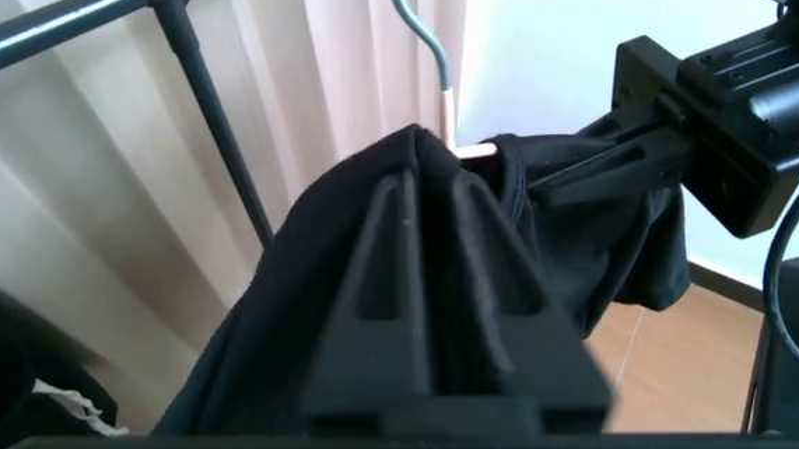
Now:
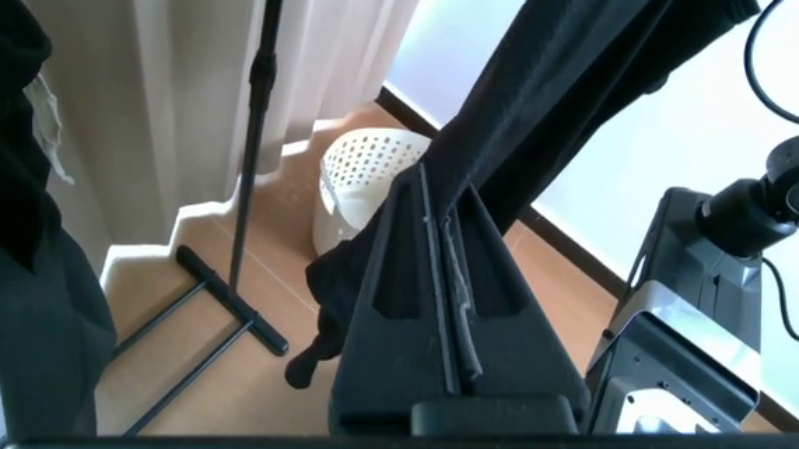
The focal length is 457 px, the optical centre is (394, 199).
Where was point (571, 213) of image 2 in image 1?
[704, 245]
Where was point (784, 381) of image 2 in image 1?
out of view
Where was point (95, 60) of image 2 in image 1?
[159, 275]
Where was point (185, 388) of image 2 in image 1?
out of view
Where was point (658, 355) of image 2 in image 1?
out of view
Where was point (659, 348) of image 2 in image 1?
out of view
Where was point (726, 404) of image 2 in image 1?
out of view
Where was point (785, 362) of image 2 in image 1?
out of view
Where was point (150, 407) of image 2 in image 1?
out of view
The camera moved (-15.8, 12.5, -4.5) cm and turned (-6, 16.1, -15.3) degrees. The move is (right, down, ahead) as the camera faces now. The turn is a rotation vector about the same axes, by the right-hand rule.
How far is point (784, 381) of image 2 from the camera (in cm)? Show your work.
Match in image 1: out of view, so can't triangulate
Estimated depth ~ 146.9 cm
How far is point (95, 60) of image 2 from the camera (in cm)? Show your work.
Match in image 1: (159, 275)
Lens distortion: small
Without the rotation = (159, 275) rotated by (6, -16.1, 15.3) degrees = (-42, 140)
Disparity in x = -42 - 95 = -137 px
Pixels from centre = -42 - 394 = -436 px
Depth = (focal length * move right - pixels from centre * move ahead) / disparity = (457 * (-15.8) - (-436) * (-4.5)) / (-137) = (-7220.6 - 1962) / (-137) = -9182.6 / (-137) = 67.0 cm
